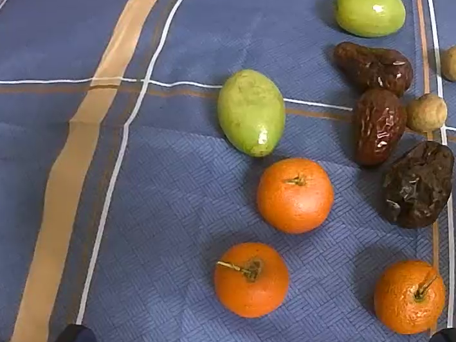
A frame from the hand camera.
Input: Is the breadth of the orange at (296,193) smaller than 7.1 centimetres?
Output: yes
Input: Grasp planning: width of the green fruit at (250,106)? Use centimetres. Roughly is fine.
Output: approx. 4 centimetres
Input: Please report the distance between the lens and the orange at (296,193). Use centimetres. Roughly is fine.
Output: approx. 19 centimetres
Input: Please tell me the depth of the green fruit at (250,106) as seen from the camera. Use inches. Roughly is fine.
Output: approx. 8 inches
